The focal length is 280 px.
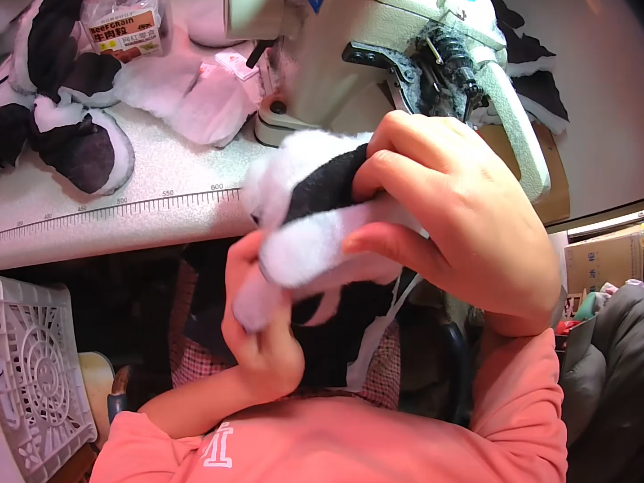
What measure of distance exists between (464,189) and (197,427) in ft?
0.963

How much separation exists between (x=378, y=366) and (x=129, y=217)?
407mm

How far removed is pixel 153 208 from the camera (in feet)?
0.761

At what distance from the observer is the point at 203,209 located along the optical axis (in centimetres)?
24.9

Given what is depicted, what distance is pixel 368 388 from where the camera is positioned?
36.6 centimetres

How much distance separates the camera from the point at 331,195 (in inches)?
6.39

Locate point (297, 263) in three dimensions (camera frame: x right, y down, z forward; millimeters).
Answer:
(-12, 11, 133)

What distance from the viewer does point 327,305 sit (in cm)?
18.4

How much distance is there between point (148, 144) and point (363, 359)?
0.359 metres

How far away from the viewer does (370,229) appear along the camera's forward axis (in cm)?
13.7

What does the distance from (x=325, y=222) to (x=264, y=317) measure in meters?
0.065

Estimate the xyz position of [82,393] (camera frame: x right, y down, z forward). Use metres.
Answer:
(-0.437, 0.294, 0.308)

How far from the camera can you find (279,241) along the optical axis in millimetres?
129

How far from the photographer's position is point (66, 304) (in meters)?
0.340

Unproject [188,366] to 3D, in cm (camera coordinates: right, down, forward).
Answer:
(-20.7, 20.2, 37.1)

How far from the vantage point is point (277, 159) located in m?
0.131

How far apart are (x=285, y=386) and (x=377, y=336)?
0.193 m
